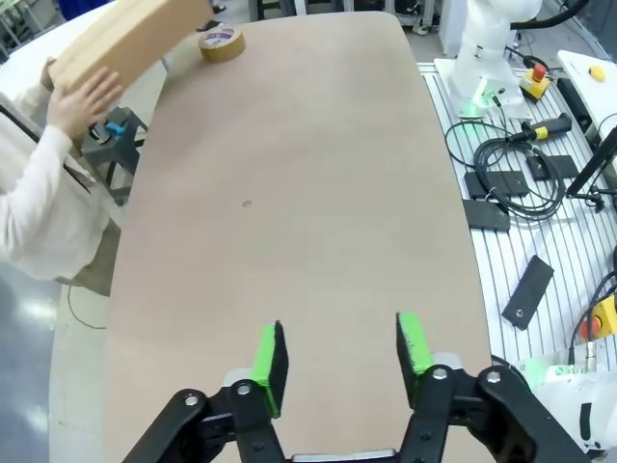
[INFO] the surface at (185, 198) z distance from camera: 59.3 cm
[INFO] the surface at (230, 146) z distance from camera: 63.2 cm
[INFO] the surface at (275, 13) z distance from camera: 207.8 cm
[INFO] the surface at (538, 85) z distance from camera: 75.6 cm
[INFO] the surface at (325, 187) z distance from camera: 57.1 cm
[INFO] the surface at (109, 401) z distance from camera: 45.3 cm
